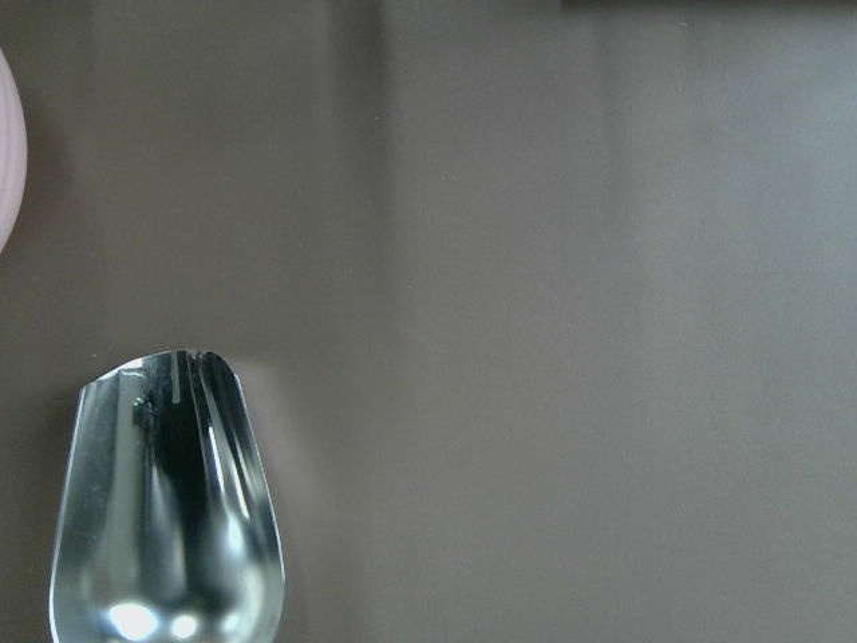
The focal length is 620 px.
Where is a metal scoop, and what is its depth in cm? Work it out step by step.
Location: (168, 556)
Endpoints: (63, 496), (268, 496)
Size in the image = 268 - 63 = 205 px
True size ≈ 8.4 cm
Distance = focal length * true size / size in the image = 620 * 8.4 / 205 = 25.4 cm
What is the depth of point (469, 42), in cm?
28.6
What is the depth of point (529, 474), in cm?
28.9
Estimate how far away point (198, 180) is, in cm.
28.7
